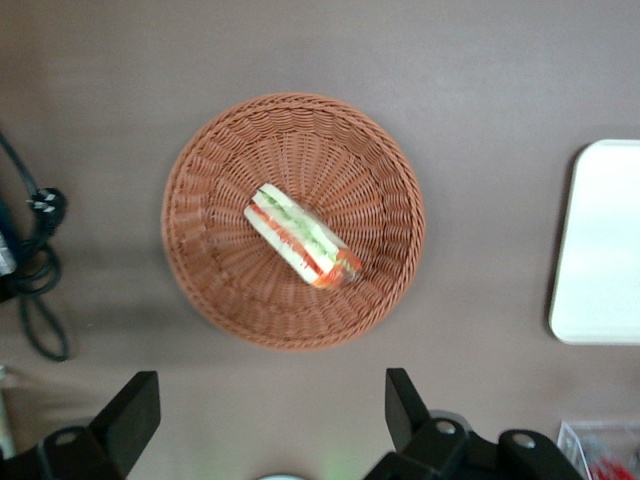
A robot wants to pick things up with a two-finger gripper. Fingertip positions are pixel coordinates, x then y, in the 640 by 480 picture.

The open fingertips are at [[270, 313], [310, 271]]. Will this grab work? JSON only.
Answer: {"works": false, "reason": "finger_hits_object"}

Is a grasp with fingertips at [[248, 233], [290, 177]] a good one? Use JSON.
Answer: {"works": false, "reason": "slips"}

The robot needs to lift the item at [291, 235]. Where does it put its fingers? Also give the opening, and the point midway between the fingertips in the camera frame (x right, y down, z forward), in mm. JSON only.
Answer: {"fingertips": [[289, 271], [327, 224]], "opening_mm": 62, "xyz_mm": [-15, 3, 393]}

